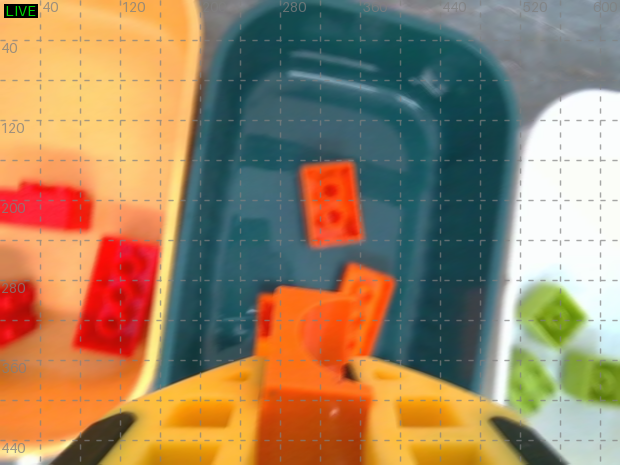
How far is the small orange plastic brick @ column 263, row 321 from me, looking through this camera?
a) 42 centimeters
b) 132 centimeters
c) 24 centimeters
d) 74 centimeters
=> c
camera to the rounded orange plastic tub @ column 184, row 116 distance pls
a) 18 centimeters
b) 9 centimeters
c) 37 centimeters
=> a
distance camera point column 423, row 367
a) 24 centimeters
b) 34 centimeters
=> a
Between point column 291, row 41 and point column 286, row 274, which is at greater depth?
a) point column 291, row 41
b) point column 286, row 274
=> b
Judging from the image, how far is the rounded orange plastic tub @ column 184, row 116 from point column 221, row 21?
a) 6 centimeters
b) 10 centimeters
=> b
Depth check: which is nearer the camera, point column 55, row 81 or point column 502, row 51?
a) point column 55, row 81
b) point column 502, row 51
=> a
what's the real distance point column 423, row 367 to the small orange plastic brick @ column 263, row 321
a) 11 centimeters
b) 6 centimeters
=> a
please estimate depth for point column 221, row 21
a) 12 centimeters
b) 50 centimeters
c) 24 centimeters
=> c
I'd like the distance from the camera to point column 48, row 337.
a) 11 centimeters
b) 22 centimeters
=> b
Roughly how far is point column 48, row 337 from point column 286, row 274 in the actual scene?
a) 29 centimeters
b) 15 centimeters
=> b
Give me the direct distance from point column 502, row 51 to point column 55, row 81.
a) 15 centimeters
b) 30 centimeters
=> b
